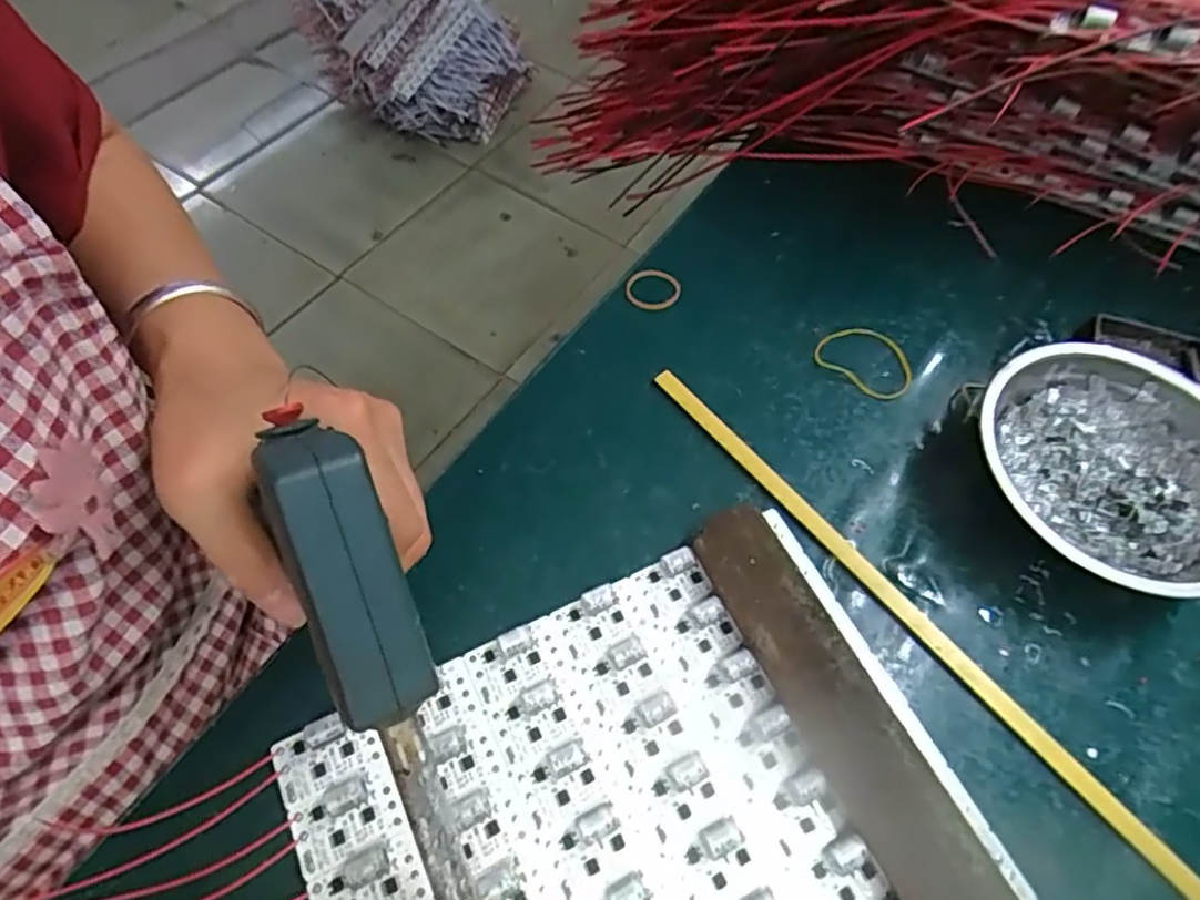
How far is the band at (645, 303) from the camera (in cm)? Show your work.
Edge pixels: (623, 290), (682, 290)
Real span ≈ 3.4 cm
Span in the image = 682 − 623 = 59 px
Focal length ≈ 690 px
Depth = focal length × real span / span in the image = 690 × 3.4 / 59 = 39.8 cm
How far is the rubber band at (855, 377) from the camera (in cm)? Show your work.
Edge pixels: (823, 336), (908, 389)
Real span ≈ 5.5 cm
Span in the image = √((908 − 823)² + (389 − 336)²) = 100 px
Depth = focal length × real span / span in the image = 690 × 5.5 / 100 = 38.0 cm
